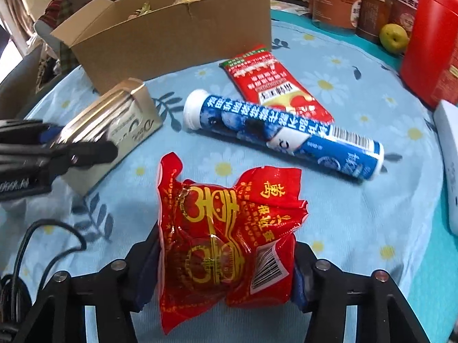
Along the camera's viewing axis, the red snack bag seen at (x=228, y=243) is 94 millimeters out.
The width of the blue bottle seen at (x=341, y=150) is 27 millimeters.
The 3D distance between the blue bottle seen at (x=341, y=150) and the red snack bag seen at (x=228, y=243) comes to 90 millimeters.
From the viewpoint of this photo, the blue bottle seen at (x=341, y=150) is 119 millimeters away.
